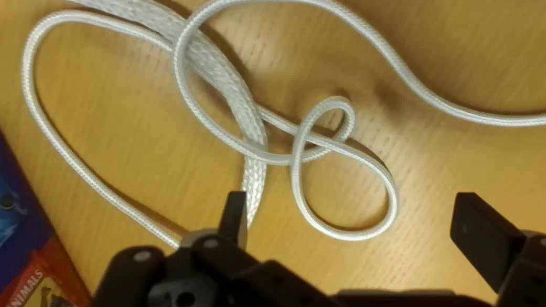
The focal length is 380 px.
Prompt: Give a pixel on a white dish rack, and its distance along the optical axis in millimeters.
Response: No white dish rack in this image.

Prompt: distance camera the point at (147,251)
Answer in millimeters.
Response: 109

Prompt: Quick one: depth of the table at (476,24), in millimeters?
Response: 188

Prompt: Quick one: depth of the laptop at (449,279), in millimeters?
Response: Not in frame.

